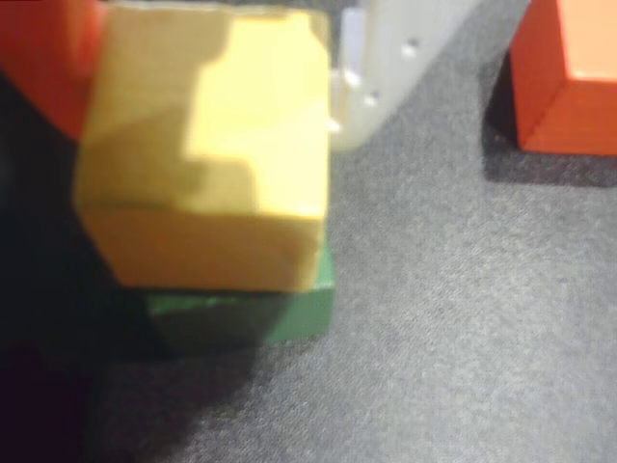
The distance between the lens and pixel (x=202, y=388) is 3.4 inches.
Pixel (x=202, y=388) lies at a distance from pixel (x=469, y=64) of about 2.5 inches.
Taking depth into account, pixel (x=423, y=212) and pixel (x=512, y=266) are 0.6 inches apart.
Measured from the camera, pixel (x=469, y=64) is 3.9 inches away.
The distance between the lens and pixel (x=488, y=220) is 3.7 inches.
Along the camera's viewing axis, pixel (x=414, y=225) is 3.6 inches out.
